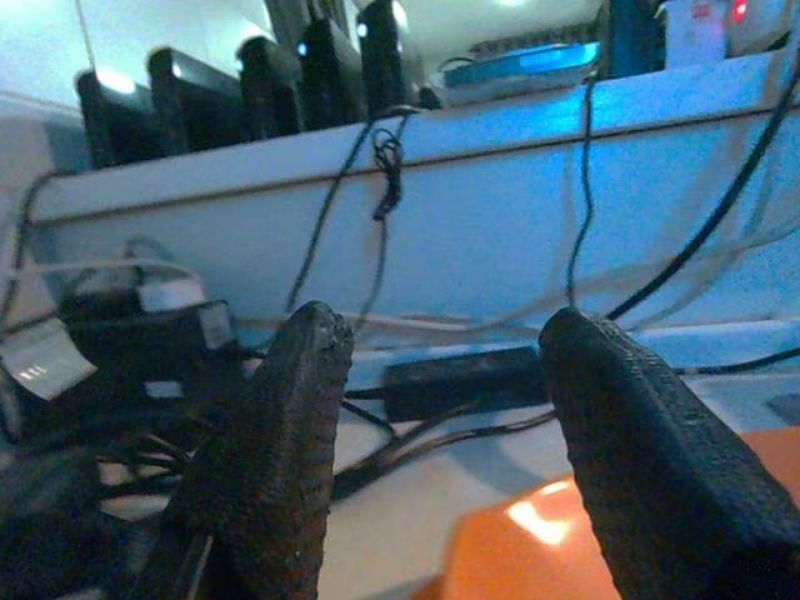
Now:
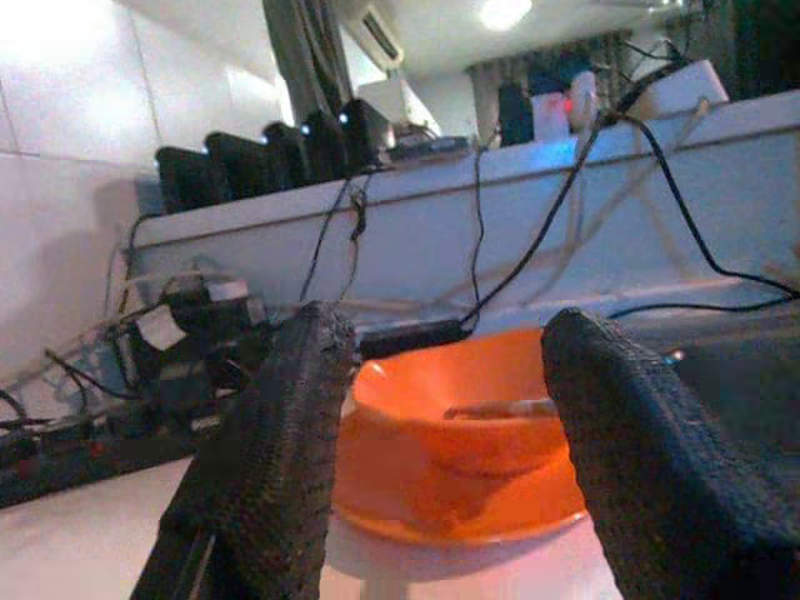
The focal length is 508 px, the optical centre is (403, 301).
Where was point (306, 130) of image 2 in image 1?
[303, 50]
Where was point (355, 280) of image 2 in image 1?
[375, 283]
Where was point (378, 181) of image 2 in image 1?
[419, 127]
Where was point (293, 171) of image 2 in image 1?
[281, 114]
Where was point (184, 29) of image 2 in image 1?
out of view
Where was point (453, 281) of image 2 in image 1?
[534, 292]
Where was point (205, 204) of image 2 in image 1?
[148, 160]
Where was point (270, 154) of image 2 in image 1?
[247, 85]
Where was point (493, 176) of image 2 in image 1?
[613, 123]
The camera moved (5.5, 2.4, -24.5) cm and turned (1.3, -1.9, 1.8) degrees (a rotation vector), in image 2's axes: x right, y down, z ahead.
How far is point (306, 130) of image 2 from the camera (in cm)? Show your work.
Same point in image 1: (303, 50)
Lens distortion: small
Corrected for the turn = (303, 50) rotated by (-1.3, 1.9, -1.8) degrees = (314, 69)
Disparity in y = 69 - 130 = -61 px
Pixels from centre = 69 - 301 = -232 px
Depth = (focal length * move down - pixels from centre * move ahead) / disparity = (508 * 2.4 - (-232) * (-24.5)) / (-61) = (1219.2 - 5684) / (-61) = -4464.8 / (-61) = 73.2 cm
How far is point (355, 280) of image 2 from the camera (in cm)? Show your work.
Same point in image 1: (375, 283)
Lens distortion: small
Corrected for the turn = (375, 283) rotated by (-1.3, 1.9, -1.8) degrees = (392, 295)
Disparity in x = 392 - 355 = 37 px
Pixels from centre = 392 - 403 = -11 px
Depth = (focal length * move right - pixels from centre * move ahead) / disparity = (508 * 5.5 - (-11) * (-24.5)) / 37 = (2794 - 269.5) / 37 = 2524.5 / 37 = 68.2 cm
